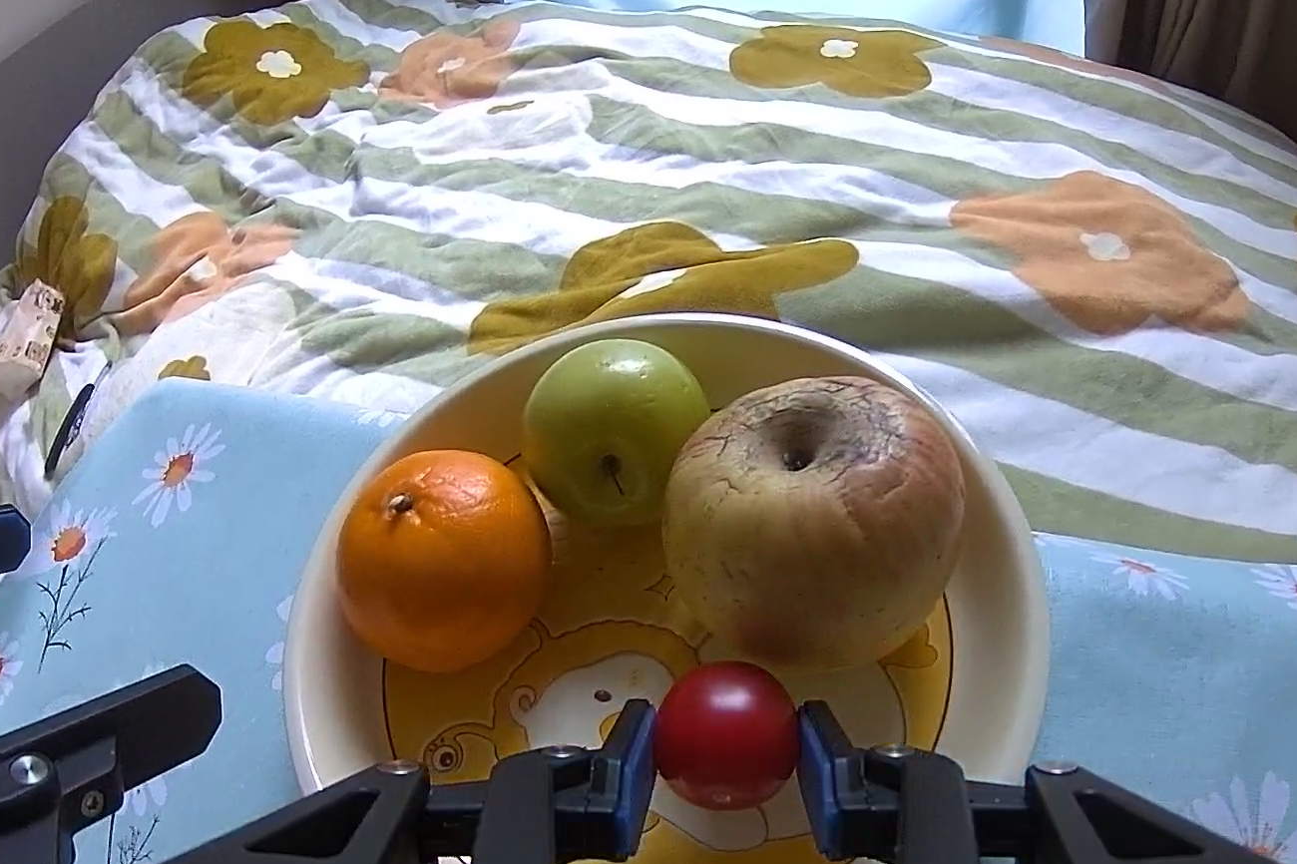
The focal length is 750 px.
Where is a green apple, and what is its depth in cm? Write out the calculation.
Location: (608, 421)
Endpoints: (566, 514), (649, 343)
Apparent size = sqrt((649 - 566)^2 + (514 - 343)^2) = 190 px
Real size ≈ 5.3 cm
Distance from the camera = focal length * real size / apparent size = 750 * 5.3 / 190 = 20.9 cm
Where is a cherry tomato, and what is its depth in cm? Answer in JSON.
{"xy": [723, 727], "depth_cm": 13.0}
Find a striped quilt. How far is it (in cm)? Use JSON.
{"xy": [352, 196], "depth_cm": 76.9}
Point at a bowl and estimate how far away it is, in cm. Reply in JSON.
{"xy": [962, 691], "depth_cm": 18.1}
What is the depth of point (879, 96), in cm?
74.8
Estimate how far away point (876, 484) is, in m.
0.154
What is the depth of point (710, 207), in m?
0.654
